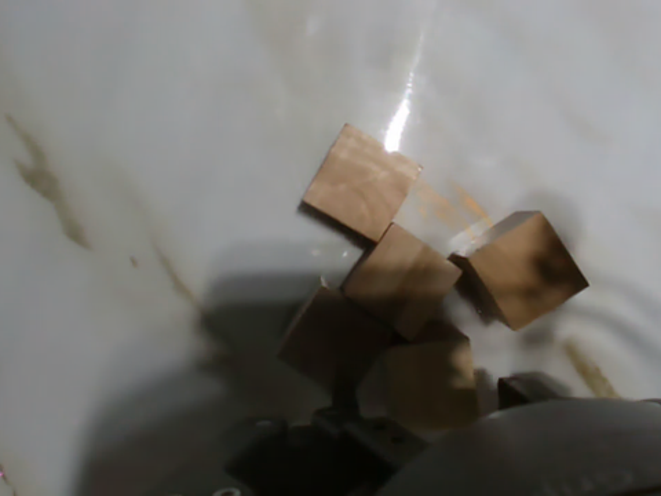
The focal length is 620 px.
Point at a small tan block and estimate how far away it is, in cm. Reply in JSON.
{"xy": [358, 190], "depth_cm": 20.6}
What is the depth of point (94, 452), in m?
0.241
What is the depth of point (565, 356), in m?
0.238
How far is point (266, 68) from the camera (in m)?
0.233
